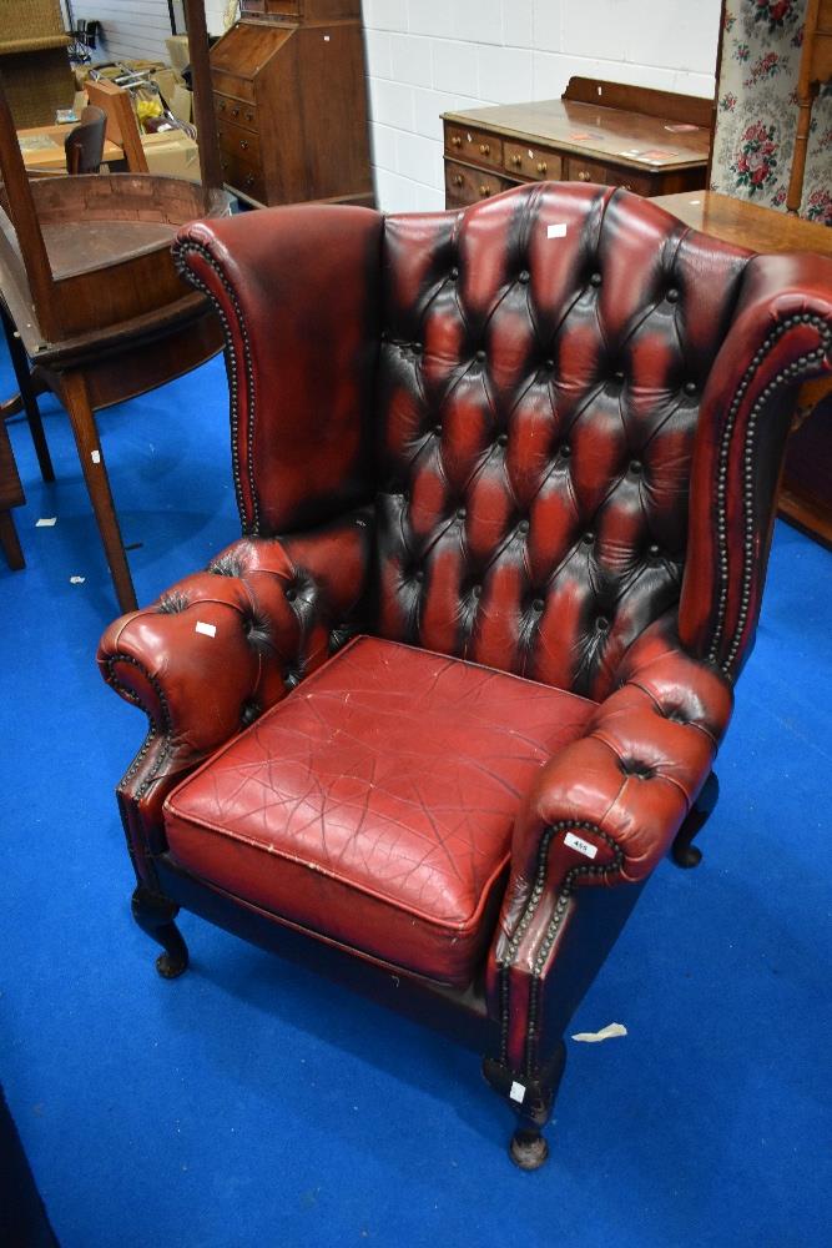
The distance between the lens and the button tufted backrest is one hundred eighty-eight centimetres.
Measured in 3D, the distance from the red leather seat cushion at (x=378, y=803) to the button tufted backrest at (x=541, y=423) is fifty-three centimetres.
The spot at pixel (x=717, y=527) sits one hundred sixty-four centimetres from the camera.
Between the leather arm cushion at (x=604, y=805) and the spot at pixel (x=717, y=527), the distance is thirty-five centimetres.
The spot at pixel (x=548, y=650) lies at a distance from the chair's front foot at (x=528, y=1103) of about fifty-six centimetres.
The picture puts the leather arm cushion at (x=604, y=805) at a depth of one hundred fifty centimetres.
